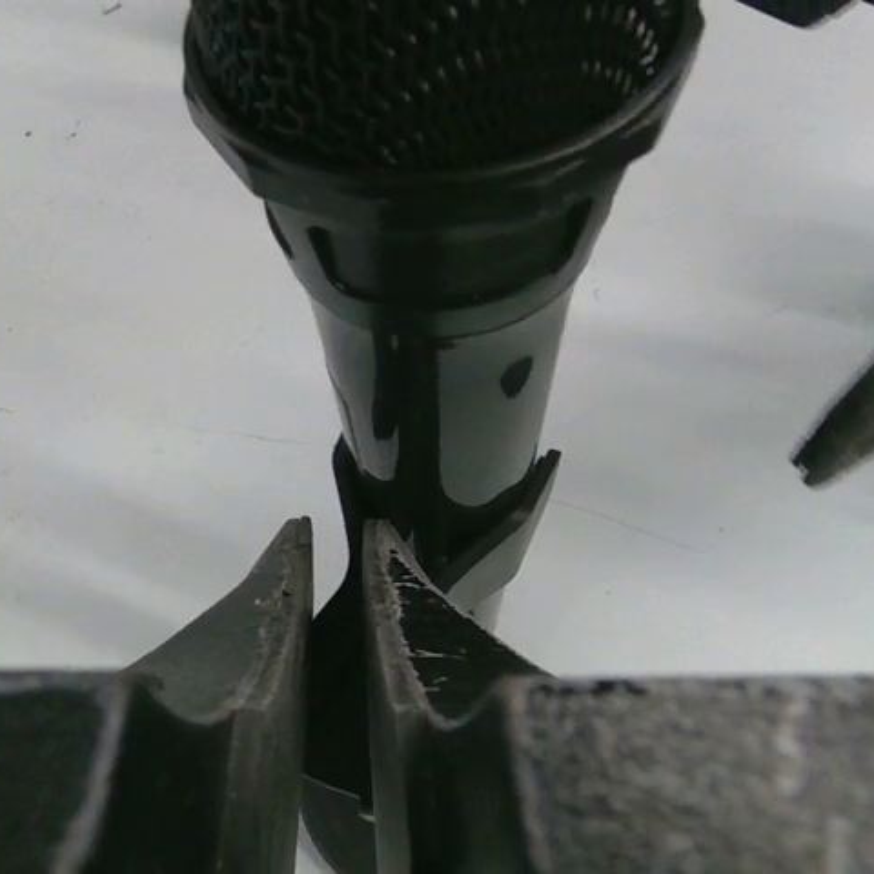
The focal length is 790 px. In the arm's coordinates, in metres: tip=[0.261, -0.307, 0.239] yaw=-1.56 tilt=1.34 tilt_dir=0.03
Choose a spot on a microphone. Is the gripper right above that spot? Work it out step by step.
Microphone: pixel (434, 126)
Where the gripper would land: (403, 706)
Gap right in the image ≈ 0.020 m
Gap up in the image ≈ 0.012 m
Image right, in the arm's axes = (cos(yaw), sin(yaw)) = (cos(-1.56), sin(-1.56)) = (0.011, -1.000)
Image up, in the arm's axes = (-sin(yaw), cos(yaw)) = (1.000, 0.011)
Move = gap right × image right + gap up × image up = 0.020 × (0.011, -1.000) + 0.012 × (1.000, 0.011) = (0.012, -0.020) m
New position = tip + move = (0.261, -0.307) + (0.012, -0.020) = (0.273, -0.327) m
Length of the move = √(0.012² + (-0.020)²) = 0.023 m
Lined up (within 0.02 m)? 0.023 ≥ 0.02, so no
